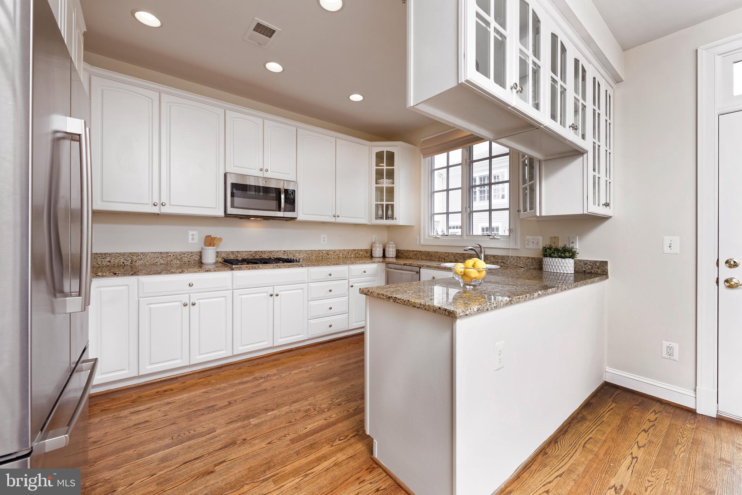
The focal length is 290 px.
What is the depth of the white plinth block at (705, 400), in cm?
202.7
